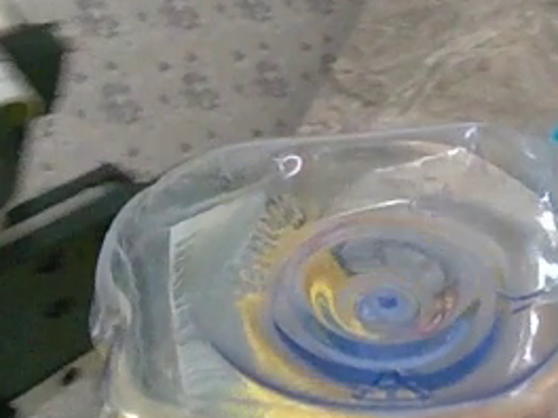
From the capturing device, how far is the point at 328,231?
8.9 centimetres

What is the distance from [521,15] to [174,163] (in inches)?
15.22

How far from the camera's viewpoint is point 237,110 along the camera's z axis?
904 millimetres

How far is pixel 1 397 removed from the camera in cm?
21.6

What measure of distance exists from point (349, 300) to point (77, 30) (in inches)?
30.40

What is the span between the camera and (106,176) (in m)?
0.230

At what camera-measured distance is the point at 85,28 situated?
0.811 m

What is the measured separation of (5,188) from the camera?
0.593ft

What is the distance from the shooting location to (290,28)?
3.040 ft

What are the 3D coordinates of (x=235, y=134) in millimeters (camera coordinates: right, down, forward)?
(-45, -82, 906)

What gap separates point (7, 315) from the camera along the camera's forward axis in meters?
0.203

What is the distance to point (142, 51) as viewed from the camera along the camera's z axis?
84.2 centimetres

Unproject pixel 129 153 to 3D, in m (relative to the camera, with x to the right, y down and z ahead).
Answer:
(-0.147, -0.057, 0.849)

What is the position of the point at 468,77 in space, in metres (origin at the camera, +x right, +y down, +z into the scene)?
(0.164, -0.114, 0.697)

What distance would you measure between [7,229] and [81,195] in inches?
0.80

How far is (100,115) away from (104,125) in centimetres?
1.1
